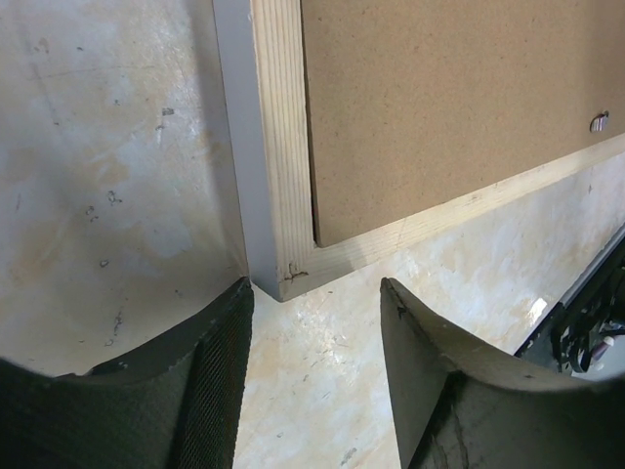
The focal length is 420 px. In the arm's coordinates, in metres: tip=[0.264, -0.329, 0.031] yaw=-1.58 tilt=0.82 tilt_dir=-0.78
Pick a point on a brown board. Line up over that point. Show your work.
Brown board: at (460, 88)
Spot straight below the gripper: (316, 289)
Offset right in the picture ≈ 0.062 m
Offset up in the picture ≈ 0.069 m
Picture right, in the arm's axes = (cos(yaw), sin(yaw)) = (cos(-1.58), sin(-1.58)) = (-0.009, -1.000)
Picture up, in the arm's axes = (-sin(yaw), cos(yaw)) = (1.000, -0.009)
Move = offset right · picture right + offset up · picture up = 0.062 · (-0.009, -1.000) + 0.069 · (1.000, -0.009) = (0.068, -0.063) m
New position = tip + move = (0.264, -0.329) + (0.068, -0.063) = (0.332, -0.392) m
Distance to move = √(0.068² + (-0.063)²) = 0.093 m
Already lined up (within 0.02 m)? 0.093 ≥ 0.02, so no
